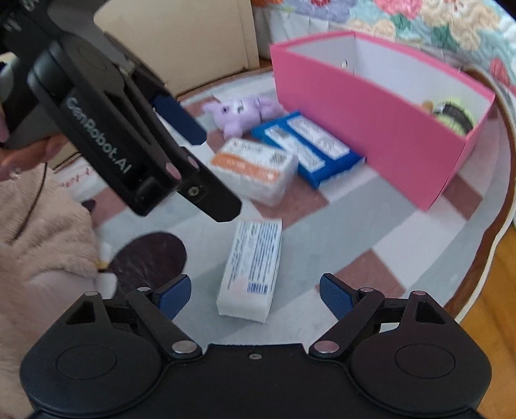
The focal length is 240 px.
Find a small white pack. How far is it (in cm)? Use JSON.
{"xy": [248, 284], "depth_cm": 18.5}
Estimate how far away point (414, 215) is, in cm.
22.4
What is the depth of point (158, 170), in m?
0.076
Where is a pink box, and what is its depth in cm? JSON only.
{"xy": [362, 86], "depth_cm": 19.6}
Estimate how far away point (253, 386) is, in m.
0.046
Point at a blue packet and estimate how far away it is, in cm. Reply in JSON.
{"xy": [325, 157], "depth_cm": 26.3}
